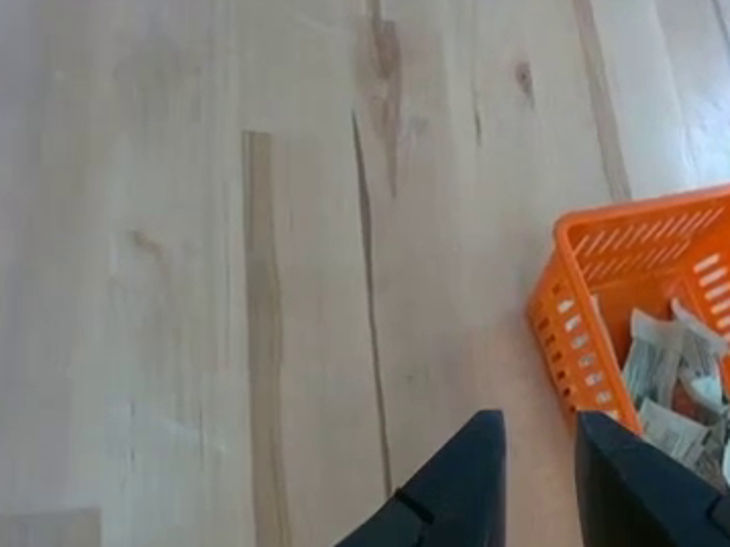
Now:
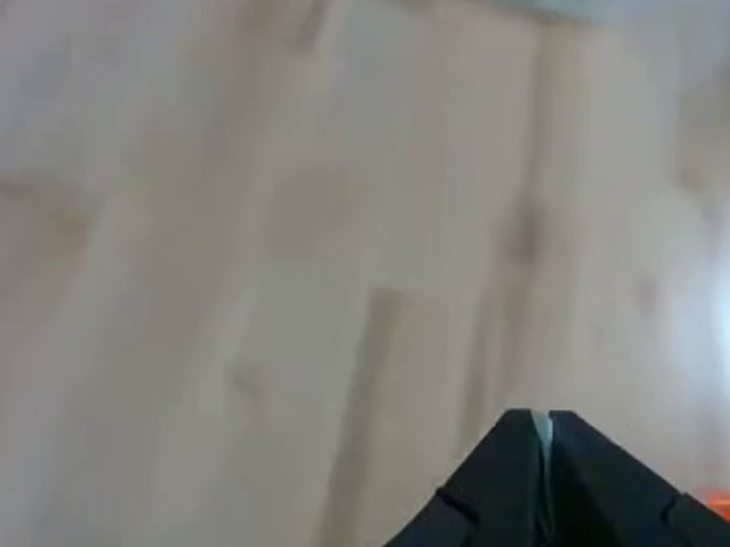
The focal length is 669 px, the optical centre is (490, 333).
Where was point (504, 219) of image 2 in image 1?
[355, 41]
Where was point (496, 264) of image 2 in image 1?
[357, 84]
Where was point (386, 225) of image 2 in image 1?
[236, 74]
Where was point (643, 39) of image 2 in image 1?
out of view
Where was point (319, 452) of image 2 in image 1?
[227, 284]
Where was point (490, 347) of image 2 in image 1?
[370, 161]
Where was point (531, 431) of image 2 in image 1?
on the gripper
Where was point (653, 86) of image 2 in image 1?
out of view
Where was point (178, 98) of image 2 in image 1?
out of view
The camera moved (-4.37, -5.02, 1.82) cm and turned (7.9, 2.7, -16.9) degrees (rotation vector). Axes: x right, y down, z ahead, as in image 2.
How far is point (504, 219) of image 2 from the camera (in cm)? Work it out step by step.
Same point in image 1: (355, 41)
Lens distortion: small
Corrected for the turn = (355, 41) rotated by (-7.9, -2.7, 16.9) degrees = (404, 113)
Shift in y = 113 - 219 = -106 px
Pixels from centre = 113 - 333 = -220 px
Depth = (focal length * move down - pixels from centre * move ahead) / shift = (669 * (-5.02) - (-220) * 1.82) / (-106) = (-3358.38 - (-400.4)) / (-106) = -2957.98 / (-106) = 27.9 cm
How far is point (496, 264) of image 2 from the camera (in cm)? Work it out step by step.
Same point in image 1: (357, 84)
Lens distortion: small
Corrected for the turn = (357, 84) rotated by (-7.9, -2.7, 16.9) degrees = (393, 151)
Shift in y = 151 - 264 = -113 px
Pixels from centre = 151 - 333 = -182 px
Depth = (focal length * move down - pixels from centre * move ahead) / shift = (669 * (-5.02) - (-182) * 1.82) / (-113) = (-3358.38 - (-331.24)) / (-113) = -3027.14 / (-113) = 26.8 cm
